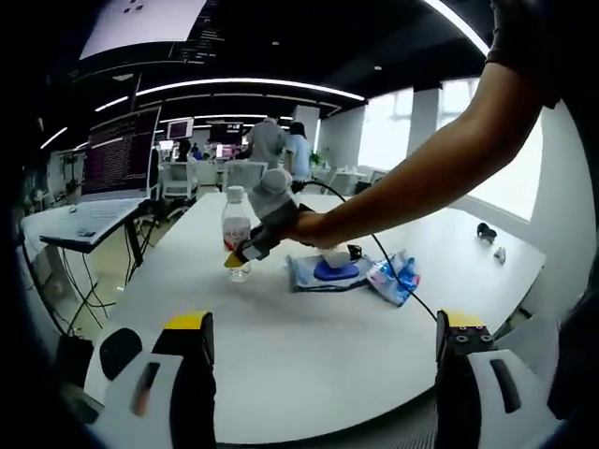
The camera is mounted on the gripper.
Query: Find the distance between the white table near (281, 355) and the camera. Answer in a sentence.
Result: I'd estimate 9.2 in.
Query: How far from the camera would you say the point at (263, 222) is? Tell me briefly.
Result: About 11.9 in from the camera.
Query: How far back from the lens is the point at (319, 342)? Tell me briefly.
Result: Maybe 10.5 in.
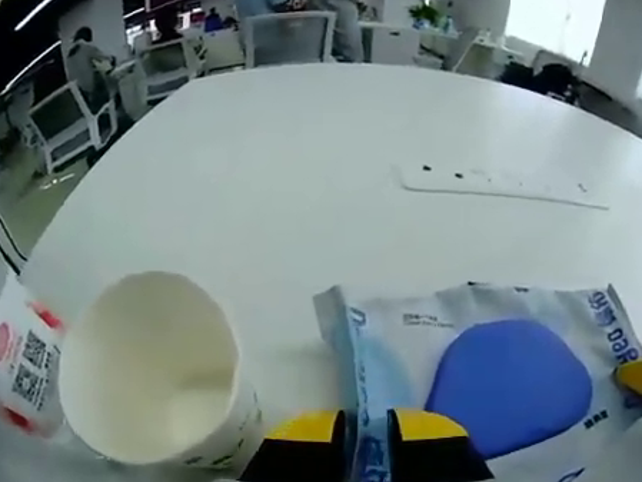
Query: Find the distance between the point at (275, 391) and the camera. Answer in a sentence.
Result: I'd estimate 5.7 in.
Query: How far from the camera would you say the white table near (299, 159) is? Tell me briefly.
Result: About 12.2 in from the camera.
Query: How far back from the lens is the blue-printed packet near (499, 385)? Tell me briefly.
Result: Maybe 4.8 in.
